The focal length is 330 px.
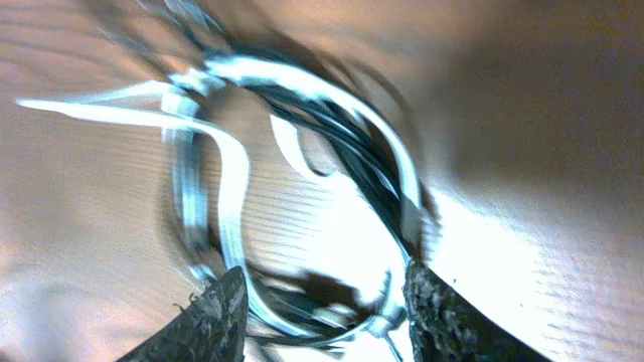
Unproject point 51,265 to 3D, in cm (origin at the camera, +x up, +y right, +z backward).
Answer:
(-7.9, -24.5, -29.6)

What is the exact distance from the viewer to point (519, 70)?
0.325ft

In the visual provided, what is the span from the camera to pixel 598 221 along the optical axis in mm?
99

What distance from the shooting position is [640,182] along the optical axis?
9.2 centimetres

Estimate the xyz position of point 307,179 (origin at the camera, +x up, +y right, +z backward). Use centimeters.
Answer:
(0.0, -0.5, -14.4)

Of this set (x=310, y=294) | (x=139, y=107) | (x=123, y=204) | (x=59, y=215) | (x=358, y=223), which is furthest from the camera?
(x=59, y=215)

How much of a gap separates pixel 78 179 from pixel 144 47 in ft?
0.412

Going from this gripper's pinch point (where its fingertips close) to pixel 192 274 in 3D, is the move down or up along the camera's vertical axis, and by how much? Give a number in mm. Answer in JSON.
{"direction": "down", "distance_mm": 23}

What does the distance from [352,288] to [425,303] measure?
6.5 centimetres

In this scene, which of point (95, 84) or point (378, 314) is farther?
point (95, 84)

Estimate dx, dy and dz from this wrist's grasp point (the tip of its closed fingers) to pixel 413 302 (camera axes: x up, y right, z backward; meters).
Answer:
(-0.002, 0.028, -0.002)

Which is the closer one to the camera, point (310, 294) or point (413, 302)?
point (413, 302)

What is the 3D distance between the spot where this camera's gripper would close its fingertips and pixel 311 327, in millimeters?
79

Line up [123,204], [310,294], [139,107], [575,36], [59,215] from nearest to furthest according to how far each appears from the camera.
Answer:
1. [575,36]
2. [310,294]
3. [139,107]
4. [123,204]
5. [59,215]

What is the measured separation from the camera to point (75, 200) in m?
0.246

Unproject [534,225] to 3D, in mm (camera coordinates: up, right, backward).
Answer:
(-15, 71, -107)

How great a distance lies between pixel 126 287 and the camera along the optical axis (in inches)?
9.51

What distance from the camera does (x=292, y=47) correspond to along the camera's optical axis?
132 millimetres

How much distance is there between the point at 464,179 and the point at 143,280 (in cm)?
22.0

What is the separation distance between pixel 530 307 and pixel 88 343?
360 mm

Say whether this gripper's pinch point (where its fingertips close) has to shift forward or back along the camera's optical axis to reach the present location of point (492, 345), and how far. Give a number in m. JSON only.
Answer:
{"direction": "back", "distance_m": 0.038}

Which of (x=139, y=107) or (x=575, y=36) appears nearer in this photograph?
(x=575, y=36)

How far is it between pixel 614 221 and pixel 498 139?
0.041m

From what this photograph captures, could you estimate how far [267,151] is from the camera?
0.495 ft

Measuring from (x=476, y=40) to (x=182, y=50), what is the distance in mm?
132

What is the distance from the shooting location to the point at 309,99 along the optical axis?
0.133 metres

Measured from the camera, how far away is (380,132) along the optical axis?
0.123 meters
